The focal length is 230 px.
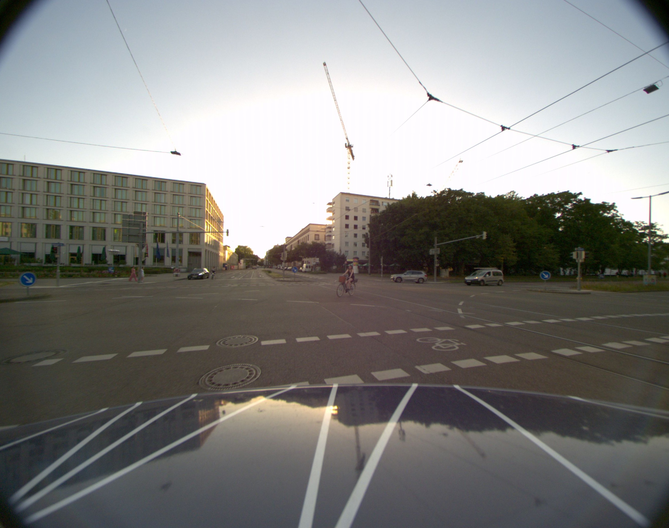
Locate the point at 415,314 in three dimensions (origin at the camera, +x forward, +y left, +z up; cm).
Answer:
(869, -294, -178)

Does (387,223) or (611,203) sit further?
(611,203)

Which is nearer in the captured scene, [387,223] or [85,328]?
[85,328]

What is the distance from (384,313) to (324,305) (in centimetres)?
256

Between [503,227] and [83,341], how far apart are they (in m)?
58.6

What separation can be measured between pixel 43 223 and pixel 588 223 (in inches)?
4804

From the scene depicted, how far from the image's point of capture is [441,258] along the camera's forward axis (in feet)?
124

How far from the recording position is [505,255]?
3713 centimetres

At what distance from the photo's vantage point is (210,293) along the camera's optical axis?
1421 cm

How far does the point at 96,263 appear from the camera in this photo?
164 feet

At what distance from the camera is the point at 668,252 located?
58763 millimetres

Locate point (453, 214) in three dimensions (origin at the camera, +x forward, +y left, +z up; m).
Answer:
(36.44, -18.26, 8.14)

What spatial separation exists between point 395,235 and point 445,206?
31.8ft

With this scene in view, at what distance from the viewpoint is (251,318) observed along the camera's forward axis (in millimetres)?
7544

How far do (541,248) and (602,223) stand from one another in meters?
12.7

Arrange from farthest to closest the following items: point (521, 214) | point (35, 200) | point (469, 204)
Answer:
1. point (35, 200)
2. point (521, 214)
3. point (469, 204)

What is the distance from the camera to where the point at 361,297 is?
1328 centimetres

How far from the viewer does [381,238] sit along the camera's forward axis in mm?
41119

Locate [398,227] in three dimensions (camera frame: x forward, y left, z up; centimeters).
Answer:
(3956, -1057, 662)

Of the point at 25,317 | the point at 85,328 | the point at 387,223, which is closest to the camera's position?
the point at 85,328

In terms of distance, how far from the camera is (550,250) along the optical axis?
4015 cm

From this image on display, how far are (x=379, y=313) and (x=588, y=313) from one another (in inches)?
333

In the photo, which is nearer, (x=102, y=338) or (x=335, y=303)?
(x=102, y=338)
